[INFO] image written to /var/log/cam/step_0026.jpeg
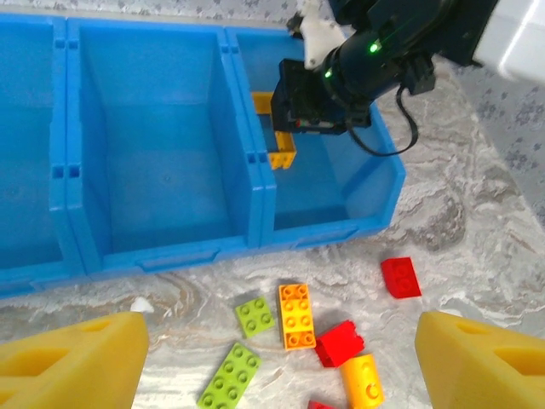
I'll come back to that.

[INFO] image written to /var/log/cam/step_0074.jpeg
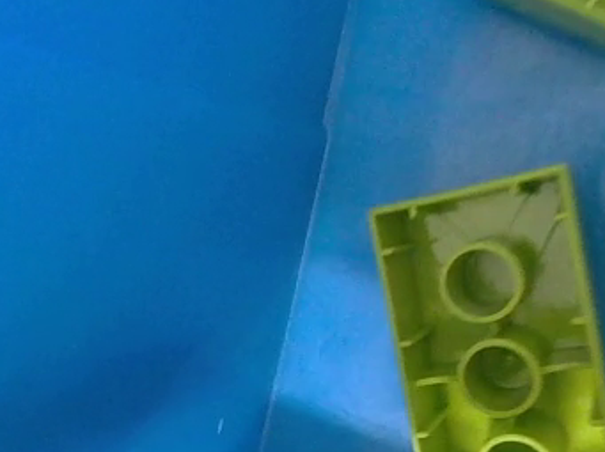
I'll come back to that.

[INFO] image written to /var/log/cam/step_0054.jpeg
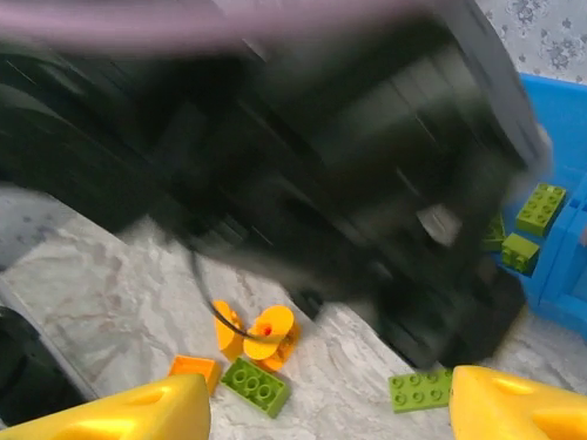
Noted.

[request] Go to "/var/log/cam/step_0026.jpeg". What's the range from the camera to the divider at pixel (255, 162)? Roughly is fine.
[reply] approximately 30 cm
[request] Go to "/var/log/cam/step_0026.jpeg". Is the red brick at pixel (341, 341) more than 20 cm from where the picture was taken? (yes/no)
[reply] yes
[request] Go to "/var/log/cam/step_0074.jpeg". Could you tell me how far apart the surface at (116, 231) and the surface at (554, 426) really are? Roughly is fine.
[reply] approximately 8 cm
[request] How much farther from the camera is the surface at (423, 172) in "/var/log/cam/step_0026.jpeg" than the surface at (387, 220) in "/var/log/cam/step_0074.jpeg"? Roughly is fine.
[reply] 38 cm
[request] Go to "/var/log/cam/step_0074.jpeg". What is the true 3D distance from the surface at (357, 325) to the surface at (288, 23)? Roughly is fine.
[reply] approximately 6 cm
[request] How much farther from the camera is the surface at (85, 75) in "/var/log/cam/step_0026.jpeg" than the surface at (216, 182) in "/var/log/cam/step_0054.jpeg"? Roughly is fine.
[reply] 17 cm
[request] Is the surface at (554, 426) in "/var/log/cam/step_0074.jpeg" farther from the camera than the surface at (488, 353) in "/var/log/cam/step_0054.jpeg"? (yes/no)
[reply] no
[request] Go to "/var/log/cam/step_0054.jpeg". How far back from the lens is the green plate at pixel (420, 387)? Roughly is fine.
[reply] approximately 41 cm
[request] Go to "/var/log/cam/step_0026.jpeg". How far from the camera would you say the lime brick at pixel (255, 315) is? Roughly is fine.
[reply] approximately 33 cm
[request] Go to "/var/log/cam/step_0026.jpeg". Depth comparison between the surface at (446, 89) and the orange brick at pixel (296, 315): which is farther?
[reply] the surface at (446, 89)
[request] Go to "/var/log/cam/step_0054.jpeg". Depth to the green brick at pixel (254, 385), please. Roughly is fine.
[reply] approximately 46 cm
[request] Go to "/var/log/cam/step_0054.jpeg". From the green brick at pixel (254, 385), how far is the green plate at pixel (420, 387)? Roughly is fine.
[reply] approximately 16 cm
